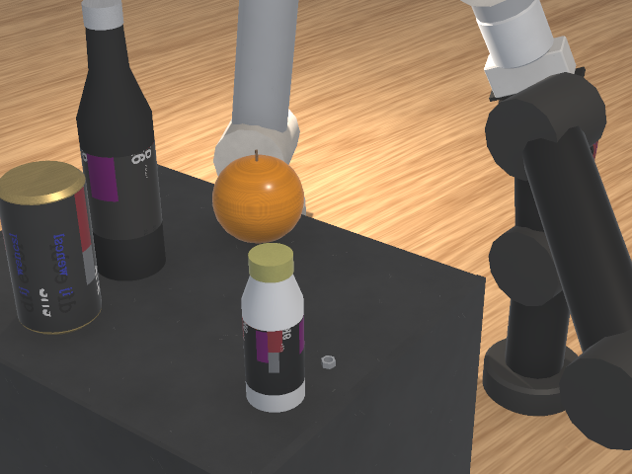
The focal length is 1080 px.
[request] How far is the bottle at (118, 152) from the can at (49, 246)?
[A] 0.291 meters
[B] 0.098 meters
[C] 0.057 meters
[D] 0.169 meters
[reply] B
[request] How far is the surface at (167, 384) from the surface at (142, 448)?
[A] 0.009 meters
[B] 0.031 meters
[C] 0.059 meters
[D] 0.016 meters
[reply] C
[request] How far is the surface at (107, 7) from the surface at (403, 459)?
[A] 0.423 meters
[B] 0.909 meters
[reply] A
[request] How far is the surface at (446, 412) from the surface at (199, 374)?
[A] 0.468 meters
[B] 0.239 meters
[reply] B
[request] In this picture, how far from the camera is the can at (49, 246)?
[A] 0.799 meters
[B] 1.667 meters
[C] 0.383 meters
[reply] A
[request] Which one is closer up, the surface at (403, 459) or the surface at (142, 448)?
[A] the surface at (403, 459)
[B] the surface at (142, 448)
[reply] B
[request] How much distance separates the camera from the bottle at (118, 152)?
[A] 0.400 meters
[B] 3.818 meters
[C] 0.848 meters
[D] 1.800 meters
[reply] C
